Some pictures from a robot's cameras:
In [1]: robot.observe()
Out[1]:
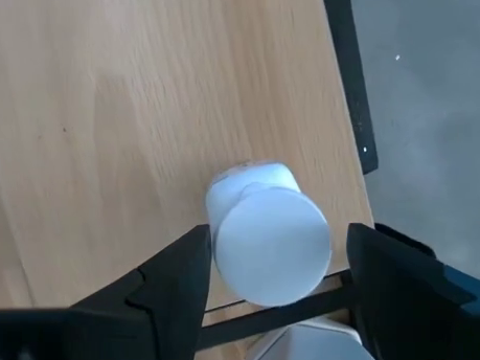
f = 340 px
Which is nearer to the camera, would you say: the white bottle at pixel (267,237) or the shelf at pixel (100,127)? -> the white bottle
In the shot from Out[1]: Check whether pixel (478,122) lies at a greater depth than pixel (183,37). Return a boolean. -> true
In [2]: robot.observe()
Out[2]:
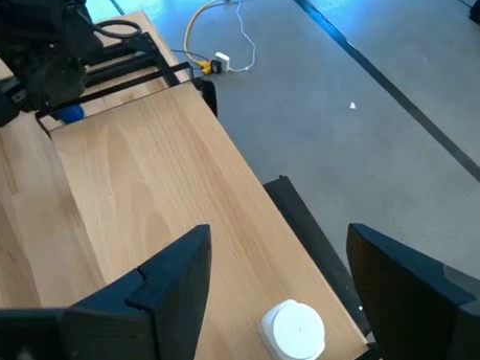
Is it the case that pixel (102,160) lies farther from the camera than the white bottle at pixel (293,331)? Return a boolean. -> true
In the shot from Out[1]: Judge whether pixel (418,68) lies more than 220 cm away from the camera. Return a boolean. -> false
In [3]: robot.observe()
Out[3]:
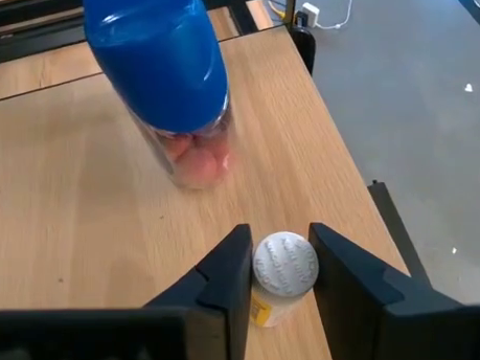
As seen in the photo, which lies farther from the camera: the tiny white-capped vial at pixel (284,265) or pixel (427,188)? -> pixel (427,188)
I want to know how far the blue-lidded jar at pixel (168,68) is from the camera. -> 10.3 cm
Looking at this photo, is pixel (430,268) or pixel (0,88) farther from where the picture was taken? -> pixel (430,268)
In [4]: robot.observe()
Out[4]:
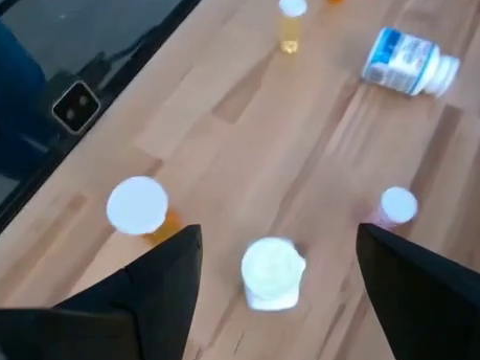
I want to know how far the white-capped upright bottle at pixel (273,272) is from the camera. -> 21.0 cm
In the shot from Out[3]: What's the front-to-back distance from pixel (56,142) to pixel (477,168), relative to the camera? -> 103.3 cm
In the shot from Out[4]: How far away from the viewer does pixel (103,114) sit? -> 36.8 cm
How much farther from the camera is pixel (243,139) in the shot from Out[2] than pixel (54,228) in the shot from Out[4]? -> 135.0 cm
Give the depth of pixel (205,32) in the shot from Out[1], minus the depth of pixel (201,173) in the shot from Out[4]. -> -14.8 cm
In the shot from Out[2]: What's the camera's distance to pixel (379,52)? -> 202.5 cm
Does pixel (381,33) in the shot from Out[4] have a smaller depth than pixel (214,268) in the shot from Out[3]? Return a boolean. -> false
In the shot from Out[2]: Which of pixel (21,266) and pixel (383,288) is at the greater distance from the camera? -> pixel (21,266)
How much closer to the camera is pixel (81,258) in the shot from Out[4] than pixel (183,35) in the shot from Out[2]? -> 172.3 cm
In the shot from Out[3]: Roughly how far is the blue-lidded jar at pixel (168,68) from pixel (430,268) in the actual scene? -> 123.6 cm
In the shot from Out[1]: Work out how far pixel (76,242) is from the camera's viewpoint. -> 18.8 cm
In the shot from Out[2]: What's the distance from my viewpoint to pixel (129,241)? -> 36.6 cm
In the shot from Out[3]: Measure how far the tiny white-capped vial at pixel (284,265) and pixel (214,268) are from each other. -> 2.1 cm
